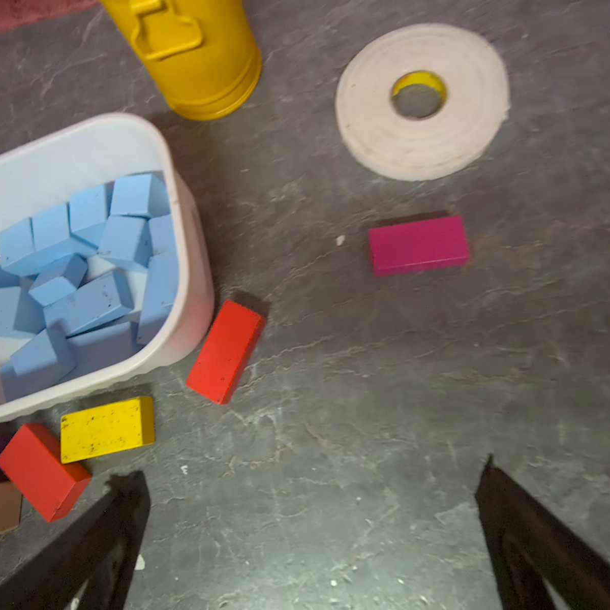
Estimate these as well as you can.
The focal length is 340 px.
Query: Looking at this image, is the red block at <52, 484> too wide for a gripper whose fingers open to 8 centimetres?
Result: No
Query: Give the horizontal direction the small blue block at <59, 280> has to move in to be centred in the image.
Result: Right
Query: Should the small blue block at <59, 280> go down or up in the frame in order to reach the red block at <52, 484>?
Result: Down
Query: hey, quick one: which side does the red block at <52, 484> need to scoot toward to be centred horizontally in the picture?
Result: Right
